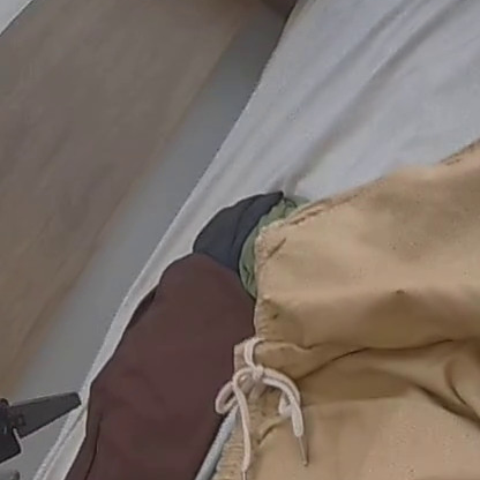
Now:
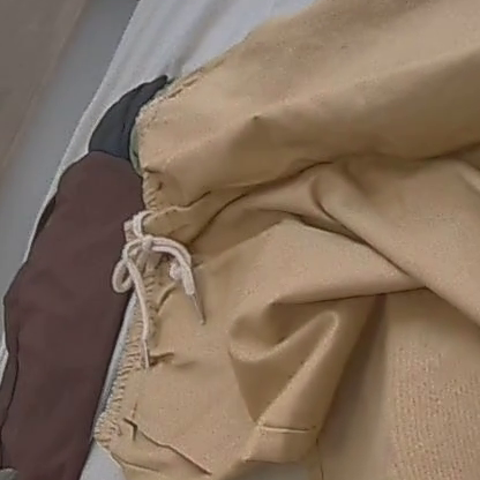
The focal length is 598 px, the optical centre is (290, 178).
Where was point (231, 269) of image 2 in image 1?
[345, 422]
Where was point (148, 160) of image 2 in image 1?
[269, 291]
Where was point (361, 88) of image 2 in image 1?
out of view
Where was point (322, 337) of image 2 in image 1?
out of view
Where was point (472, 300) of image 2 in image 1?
out of view
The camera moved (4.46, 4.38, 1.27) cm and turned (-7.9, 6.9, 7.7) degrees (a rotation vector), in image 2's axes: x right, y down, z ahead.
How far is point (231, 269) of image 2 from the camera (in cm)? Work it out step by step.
In image 1: (345, 422)
Lens distortion: too large to triangulate
Estimated depth ~ 37.9 cm
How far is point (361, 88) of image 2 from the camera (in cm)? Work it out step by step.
In image 1: out of view, so can't triangulate
Estimated depth ~ 27.2 cm
